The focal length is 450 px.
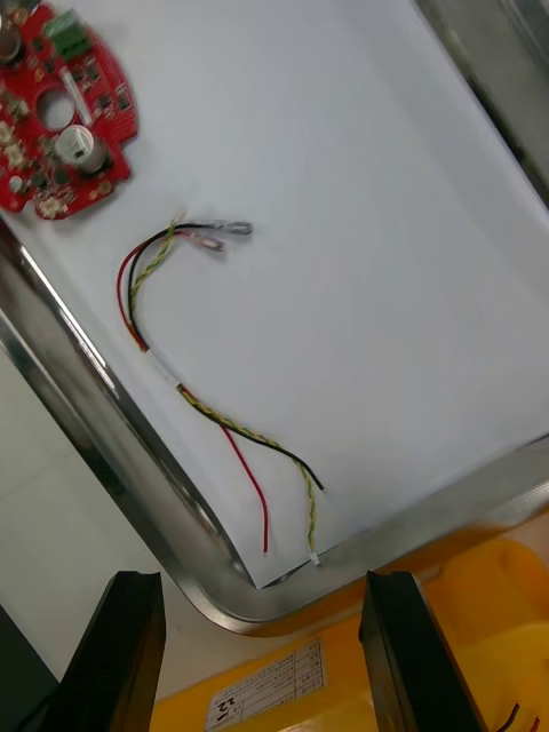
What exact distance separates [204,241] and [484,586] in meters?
0.20

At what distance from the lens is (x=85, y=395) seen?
22.2 centimetres

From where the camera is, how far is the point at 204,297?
0.729ft

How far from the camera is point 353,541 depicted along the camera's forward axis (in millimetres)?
225

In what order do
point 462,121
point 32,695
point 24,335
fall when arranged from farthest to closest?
point 32,695
point 24,335
point 462,121

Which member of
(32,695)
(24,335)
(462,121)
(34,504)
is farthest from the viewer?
(32,695)

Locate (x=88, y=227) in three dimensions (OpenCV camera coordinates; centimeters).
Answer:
(-8.8, -7.0, 22.6)

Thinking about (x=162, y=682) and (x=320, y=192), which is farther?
(x=162, y=682)

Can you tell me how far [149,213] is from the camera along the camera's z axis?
21.9 centimetres

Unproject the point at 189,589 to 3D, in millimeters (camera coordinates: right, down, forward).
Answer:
(-37, 111, 221)

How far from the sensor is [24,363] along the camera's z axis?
0.21m

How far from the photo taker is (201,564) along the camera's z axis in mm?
227

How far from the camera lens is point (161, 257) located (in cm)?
22.2

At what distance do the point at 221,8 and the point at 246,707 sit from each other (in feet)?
1.07

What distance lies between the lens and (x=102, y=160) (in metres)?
0.21

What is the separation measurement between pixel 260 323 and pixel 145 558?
156mm

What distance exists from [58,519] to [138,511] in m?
0.08

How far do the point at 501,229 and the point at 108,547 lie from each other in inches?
10.51

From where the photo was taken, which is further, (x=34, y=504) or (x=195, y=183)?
(x=34, y=504)

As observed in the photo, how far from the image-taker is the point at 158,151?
0.21 m

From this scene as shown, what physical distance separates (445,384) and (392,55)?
145mm

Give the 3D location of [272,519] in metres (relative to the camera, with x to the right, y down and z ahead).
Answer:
(0.004, 0.081, 0.237)

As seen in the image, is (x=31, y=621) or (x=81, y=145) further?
(x=31, y=621)
